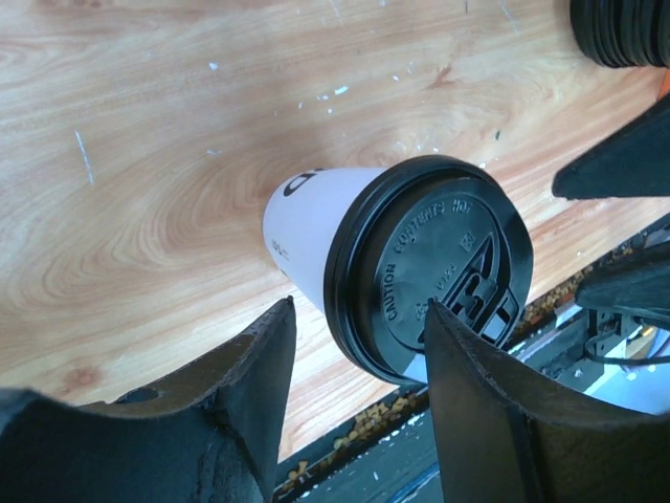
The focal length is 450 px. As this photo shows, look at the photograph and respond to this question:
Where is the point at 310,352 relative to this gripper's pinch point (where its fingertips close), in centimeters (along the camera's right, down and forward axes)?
(-2.3, 4.5, 13.7)

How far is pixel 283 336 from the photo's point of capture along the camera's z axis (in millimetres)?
121

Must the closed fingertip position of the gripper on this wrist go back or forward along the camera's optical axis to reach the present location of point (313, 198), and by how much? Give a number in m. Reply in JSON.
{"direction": "forward", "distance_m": 0.050}

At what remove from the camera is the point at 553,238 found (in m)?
0.39

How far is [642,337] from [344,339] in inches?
20.55

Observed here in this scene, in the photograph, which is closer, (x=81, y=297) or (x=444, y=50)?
(x=81, y=297)

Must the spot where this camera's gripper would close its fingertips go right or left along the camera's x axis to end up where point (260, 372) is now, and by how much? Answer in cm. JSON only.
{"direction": "left", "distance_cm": 2.4}

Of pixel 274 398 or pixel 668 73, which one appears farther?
pixel 668 73

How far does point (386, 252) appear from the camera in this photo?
14.6 cm

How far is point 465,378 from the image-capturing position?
88 millimetres

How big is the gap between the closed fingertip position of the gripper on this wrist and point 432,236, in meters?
0.04

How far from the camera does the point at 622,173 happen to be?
169 mm

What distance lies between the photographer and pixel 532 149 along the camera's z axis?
0.34m

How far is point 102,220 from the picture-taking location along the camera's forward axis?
8.33 inches

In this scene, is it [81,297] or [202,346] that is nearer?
[81,297]

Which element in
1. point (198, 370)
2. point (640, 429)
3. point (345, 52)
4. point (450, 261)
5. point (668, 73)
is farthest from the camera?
point (668, 73)

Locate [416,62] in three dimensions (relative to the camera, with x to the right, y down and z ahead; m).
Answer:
(0.049, -0.115, 0.272)

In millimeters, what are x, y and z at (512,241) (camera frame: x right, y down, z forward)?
(68, -4, 170)

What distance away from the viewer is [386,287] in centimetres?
15.0

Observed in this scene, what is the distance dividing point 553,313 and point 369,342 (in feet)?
1.10

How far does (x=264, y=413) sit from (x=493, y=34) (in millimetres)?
295

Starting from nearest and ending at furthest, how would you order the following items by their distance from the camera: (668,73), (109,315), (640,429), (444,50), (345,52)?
(640,429) < (109,315) < (345,52) < (444,50) < (668,73)

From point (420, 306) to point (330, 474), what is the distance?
22.0 centimetres

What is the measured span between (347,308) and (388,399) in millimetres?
229

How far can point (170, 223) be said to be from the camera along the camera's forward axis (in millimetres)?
226

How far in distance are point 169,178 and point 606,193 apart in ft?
0.64

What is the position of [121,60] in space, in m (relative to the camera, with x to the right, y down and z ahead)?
(-0.091, -0.082, 0.200)
